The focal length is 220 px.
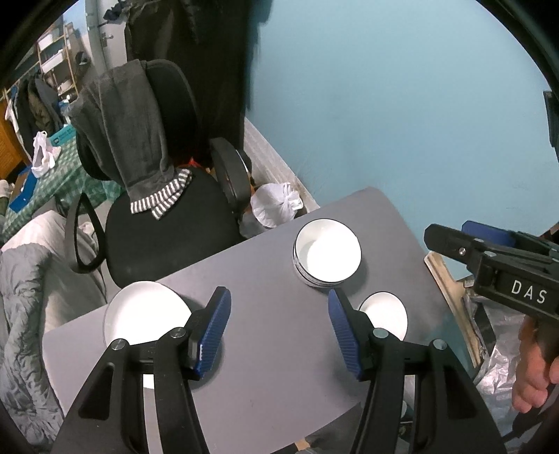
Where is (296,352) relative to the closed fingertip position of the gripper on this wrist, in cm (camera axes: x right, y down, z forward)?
(3.0, 15.9, 18.5)

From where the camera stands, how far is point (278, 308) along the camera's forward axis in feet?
1.133

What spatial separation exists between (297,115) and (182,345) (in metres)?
0.729

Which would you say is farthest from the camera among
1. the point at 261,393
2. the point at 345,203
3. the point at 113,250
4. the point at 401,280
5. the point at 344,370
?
the point at 113,250

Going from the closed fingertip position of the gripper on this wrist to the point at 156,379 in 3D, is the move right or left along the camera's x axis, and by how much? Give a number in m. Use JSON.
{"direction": "left", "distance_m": 0.039}

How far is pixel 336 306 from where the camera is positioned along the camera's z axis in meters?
0.102

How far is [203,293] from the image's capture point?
33.7cm

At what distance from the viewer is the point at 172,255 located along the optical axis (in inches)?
22.54

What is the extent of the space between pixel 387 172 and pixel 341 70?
0.917 ft

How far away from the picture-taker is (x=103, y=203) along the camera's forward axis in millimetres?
1064

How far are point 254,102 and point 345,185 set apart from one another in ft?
1.902

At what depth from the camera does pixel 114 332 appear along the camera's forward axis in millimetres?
245

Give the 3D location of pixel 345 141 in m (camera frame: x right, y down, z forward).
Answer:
(0.180, -0.253, 0.524)

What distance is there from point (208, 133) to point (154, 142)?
0.426 m

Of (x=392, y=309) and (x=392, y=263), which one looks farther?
(x=392, y=263)

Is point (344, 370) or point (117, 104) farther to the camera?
point (117, 104)

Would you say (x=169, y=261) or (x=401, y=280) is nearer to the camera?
(x=401, y=280)

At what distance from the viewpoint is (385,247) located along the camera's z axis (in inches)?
16.70

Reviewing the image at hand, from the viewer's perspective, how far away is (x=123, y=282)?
519 mm

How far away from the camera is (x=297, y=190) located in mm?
866

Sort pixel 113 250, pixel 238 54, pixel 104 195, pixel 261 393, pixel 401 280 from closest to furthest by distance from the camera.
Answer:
1. pixel 261 393
2. pixel 401 280
3. pixel 113 250
4. pixel 238 54
5. pixel 104 195

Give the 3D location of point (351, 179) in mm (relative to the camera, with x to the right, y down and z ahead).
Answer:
(207, -160, 574)

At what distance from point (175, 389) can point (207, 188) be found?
699 millimetres

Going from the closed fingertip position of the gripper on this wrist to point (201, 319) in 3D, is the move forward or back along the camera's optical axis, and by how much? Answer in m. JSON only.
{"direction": "back", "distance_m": 0.046}

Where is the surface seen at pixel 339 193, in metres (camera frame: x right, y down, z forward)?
(0.191, -0.130, 0.649)

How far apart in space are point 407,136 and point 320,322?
406mm

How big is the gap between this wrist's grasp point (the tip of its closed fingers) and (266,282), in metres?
0.237
